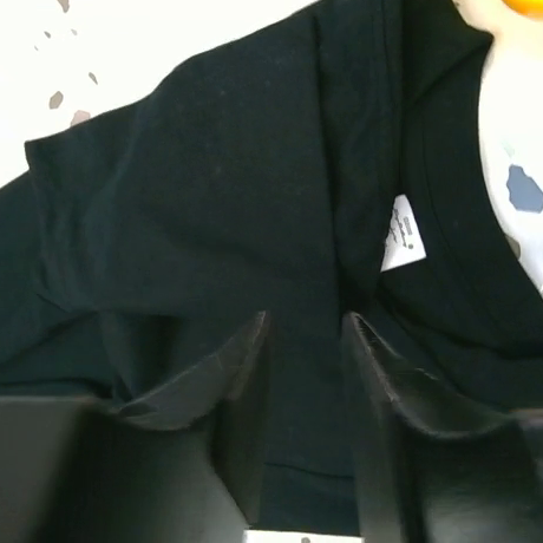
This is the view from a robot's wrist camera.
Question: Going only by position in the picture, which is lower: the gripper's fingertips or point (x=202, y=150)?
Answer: The gripper's fingertips

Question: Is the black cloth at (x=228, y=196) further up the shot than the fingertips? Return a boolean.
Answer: True

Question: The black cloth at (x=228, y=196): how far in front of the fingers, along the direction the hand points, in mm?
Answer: Approximately 83 mm

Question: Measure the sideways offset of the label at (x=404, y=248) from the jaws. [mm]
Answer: 44 mm to the right

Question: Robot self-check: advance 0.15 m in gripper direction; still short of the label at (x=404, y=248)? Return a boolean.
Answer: False

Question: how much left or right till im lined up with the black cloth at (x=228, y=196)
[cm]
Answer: 3.7 cm to the left

